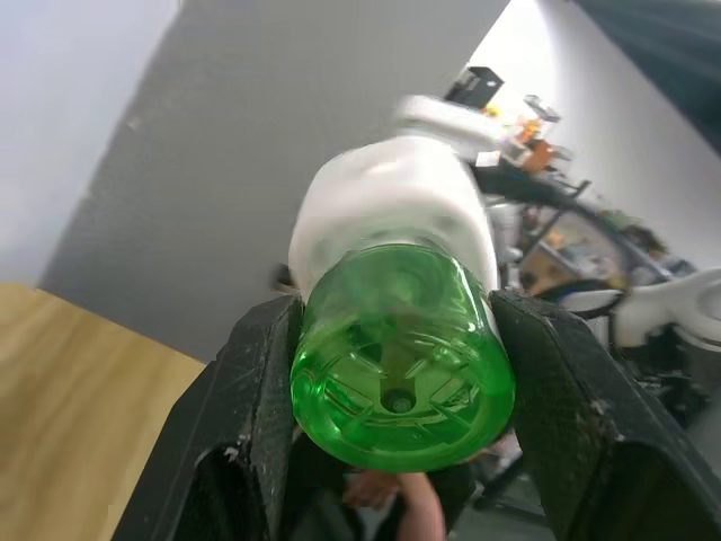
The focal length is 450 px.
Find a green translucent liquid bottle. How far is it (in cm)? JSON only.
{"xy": [401, 377], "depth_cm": 8.2}
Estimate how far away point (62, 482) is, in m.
0.344
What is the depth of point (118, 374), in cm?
46.1
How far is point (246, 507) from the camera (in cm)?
6.2
